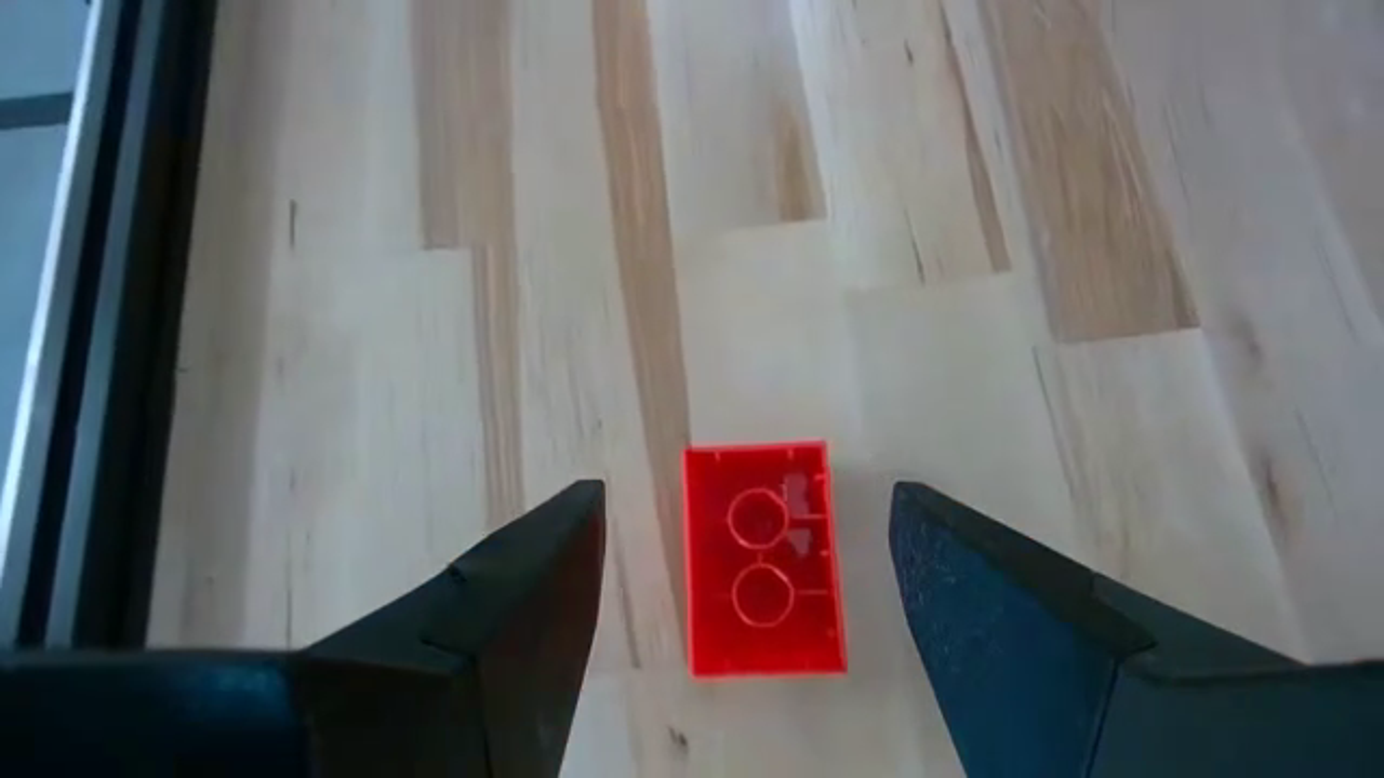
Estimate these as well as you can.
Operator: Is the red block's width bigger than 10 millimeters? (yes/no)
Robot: Yes
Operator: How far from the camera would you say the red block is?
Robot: 146 millimeters
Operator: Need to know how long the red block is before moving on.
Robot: 48 millimeters
